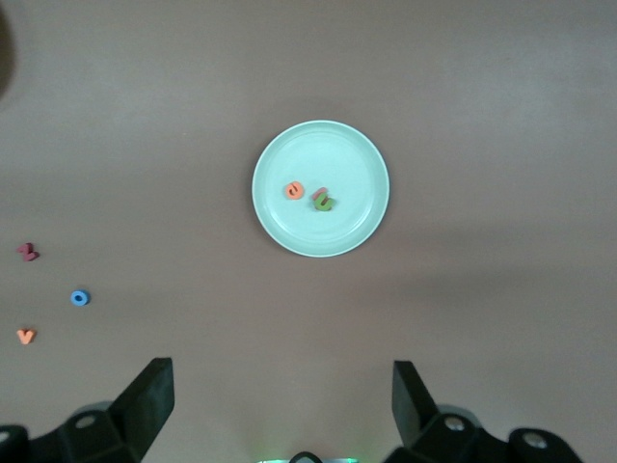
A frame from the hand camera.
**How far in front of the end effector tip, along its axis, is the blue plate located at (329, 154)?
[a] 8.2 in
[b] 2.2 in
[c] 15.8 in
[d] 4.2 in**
[c]

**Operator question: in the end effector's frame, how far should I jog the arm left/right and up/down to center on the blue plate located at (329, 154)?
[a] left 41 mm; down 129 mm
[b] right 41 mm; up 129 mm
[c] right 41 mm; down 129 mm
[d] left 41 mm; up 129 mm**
[b]

